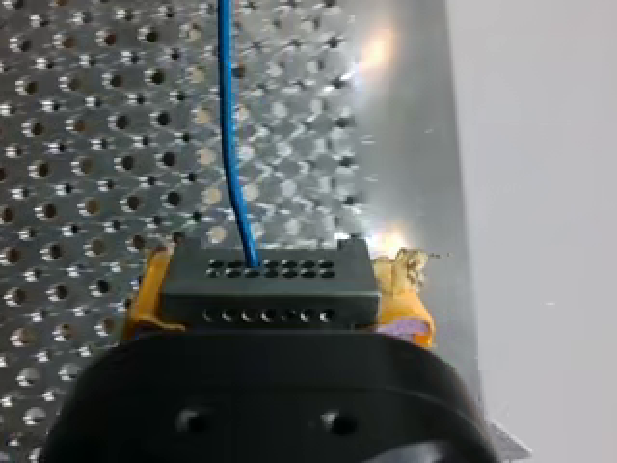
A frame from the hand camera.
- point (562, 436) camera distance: 14.4 in
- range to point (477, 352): 13.1 in
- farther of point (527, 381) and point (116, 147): point (527, 381)
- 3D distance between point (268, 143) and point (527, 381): 8.3 in
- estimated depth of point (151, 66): 11.8 in
